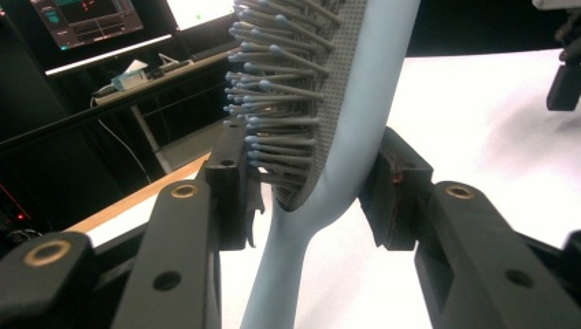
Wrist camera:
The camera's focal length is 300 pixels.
(1) If I'm looking through this camera, how far away is the spot at pixel (356, 155)? Spell it out.
Solution: nine centimetres
